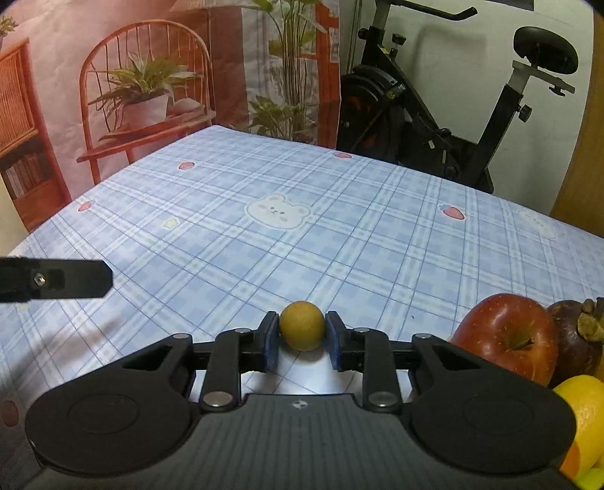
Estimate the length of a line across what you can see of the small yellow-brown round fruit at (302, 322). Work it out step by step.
True span ≈ 2.6 cm
Endpoints: (302, 300), (302, 350)
Apparent span = 350 - 300 = 50 px
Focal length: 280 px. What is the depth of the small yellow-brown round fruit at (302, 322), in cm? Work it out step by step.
Depth = focal length · true span / apparent span = 280 · 2.6 / 50 = 14.6 cm
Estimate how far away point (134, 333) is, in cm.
16.5
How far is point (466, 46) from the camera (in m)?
0.75
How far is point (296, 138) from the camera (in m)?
0.99
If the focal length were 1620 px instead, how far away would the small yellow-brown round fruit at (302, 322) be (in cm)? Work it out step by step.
Depth = focal length · true span / apparent span = 1620 · 2.6 / 50 = 84.2 cm
